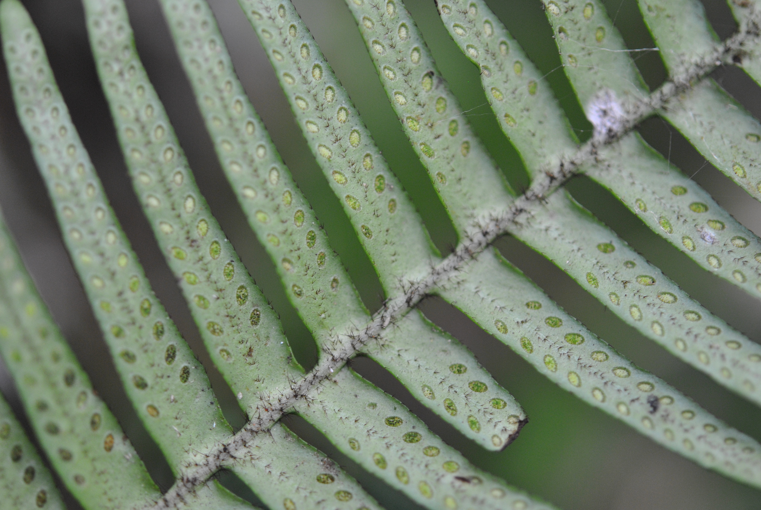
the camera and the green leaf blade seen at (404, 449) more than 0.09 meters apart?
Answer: No
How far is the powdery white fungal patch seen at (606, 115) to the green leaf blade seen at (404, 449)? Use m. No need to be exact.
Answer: 0.03 meters
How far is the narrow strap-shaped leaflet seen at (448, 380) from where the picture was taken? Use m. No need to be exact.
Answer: 0.05 meters
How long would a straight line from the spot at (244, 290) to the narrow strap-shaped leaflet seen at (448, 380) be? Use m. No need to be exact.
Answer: 0.02 meters
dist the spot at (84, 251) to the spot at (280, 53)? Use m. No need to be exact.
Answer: 0.02 meters
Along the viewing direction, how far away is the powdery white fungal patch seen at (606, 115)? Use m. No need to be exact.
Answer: 0.05 meters
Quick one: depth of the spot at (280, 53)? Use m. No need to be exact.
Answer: 0.05 meters
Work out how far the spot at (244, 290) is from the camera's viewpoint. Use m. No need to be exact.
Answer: 0.05 meters
